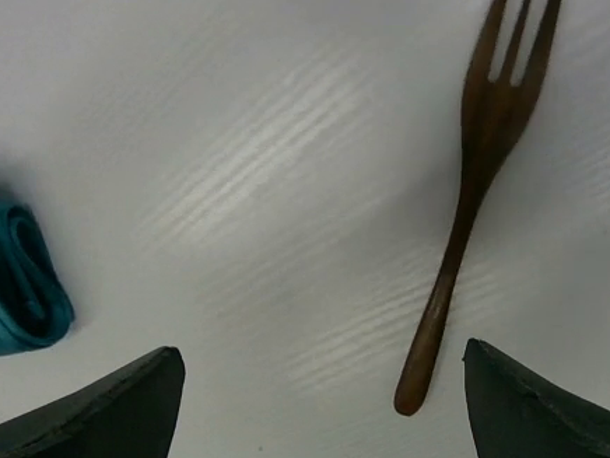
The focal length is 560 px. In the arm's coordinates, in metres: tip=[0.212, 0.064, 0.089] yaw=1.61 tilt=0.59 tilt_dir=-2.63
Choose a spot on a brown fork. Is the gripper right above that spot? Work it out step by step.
Brown fork: at (472, 185)
Spot straight below the gripper: (380, 275)
Gap right in the picture ≈ 0.032 m
Gap up in the picture ≈ 0.036 m
Picture right, in the arm's axes = (cos(yaw), sin(yaw)) = (cos(1.61), sin(1.61)) = (-0.039, 0.999)
Picture up, in the arm's axes = (-sin(yaw), cos(yaw)) = (-0.999, -0.039)
Move = gap right · picture right + gap up · picture up = 0.032 · (-0.039, 0.999) + 0.036 · (-0.999, -0.039) = (-0.037, 0.031) m
Target = tip + move = (0.212, 0.064) + (-0.037, 0.031) = (0.175, 0.095) m
Distance to move = √((-0.037)² + 0.031²) = 0.048 m
Lined up (within 0.02 m)? 0.048 ≥ 0.02, so no
